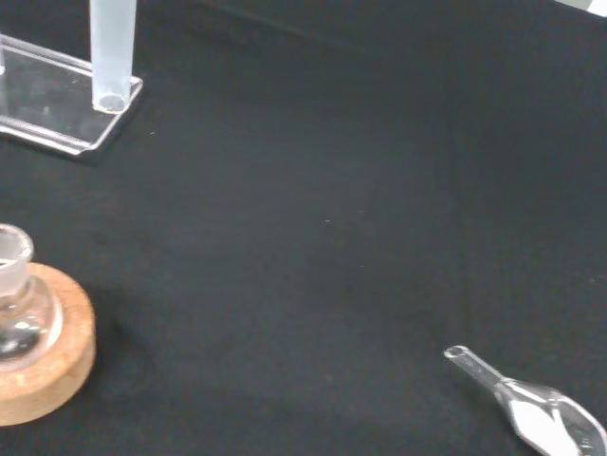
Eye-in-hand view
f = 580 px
Depth ordering question: the flask seen at (17, 308) in front of the scoop seen at (531, 409) relative to the camera? Write 1 for yes and 0 for no. 1
What's the z-distance of the spot at pixel (210, 381) from the camera? Roughly is fine. Use a full sentence. The camera is separated from the spot at pixel (210, 381) by 32 cm.
Work out which of the spot at pixel (327, 377) and the spot at pixel (446, 261) is closer to the camera. Use a full sentence. Between the spot at pixel (327, 377) and the spot at pixel (446, 261), the one closer to the camera is the spot at pixel (327, 377).
Which of the two, the spot at pixel (408, 169) or the spot at pixel (195, 438), is further from the camera? Use a full sentence. Looking at the spot at pixel (408, 169) and the spot at pixel (195, 438), the one further back is the spot at pixel (408, 169).
Which is the far one, the spot at pixel (157, 325) or the spot at pixel (587, 272)? Use a full sentence. Of the spot at pixel (157, 325) and the spot at pixel (587, 272), the one with the larger depth is the spot at pixel (587, 272).
Using depth, how far is the flask seen at (17, 308) from the scoop seen at (531, 409)? Roughly is fine. Use a full sentence. The direct distance between the flask seen at (17, 308) and the scoop seen at (531, 409) works out to 28 cm.
